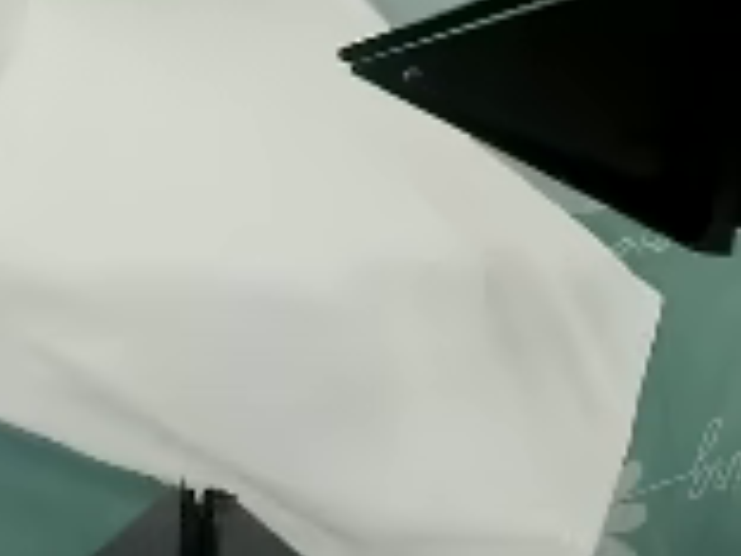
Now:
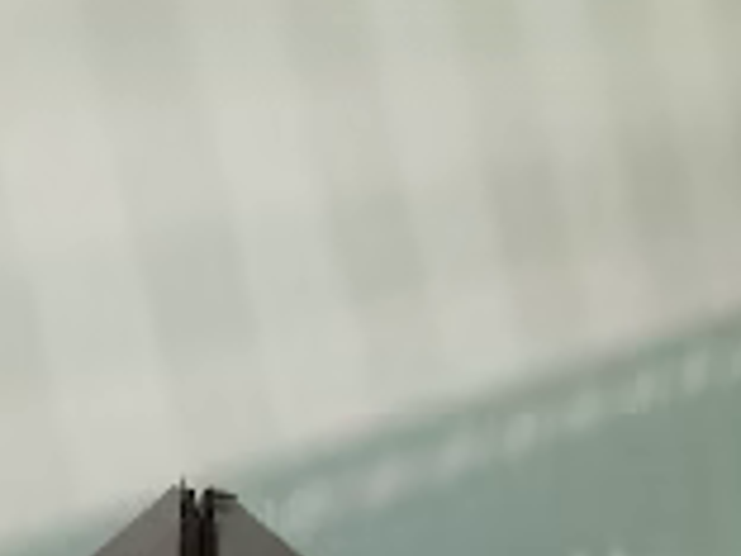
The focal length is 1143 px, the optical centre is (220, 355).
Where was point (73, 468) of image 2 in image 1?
[128, 269]
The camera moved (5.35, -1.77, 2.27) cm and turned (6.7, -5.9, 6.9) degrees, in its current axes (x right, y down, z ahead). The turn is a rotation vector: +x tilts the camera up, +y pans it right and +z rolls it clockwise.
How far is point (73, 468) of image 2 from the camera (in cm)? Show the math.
In image 1: (128, 269)
Lens distortion: small
With the camera's turn undone = (128, 269) rotated by (-6.7, 5.9, -6.9) degrees = (244, 407)
Shift in x = 244 − 73 = 171 px
Pixels from centre = 244 − 220 = 24 px
Depth = (focal length × move right − pixels from centre × move ahead) / shift = (1143 × 5.35 − 24 × 2.27) / 171 = (6115.05 − 54.48) / 171 = 6060.57 / 171 = 35.4 cm
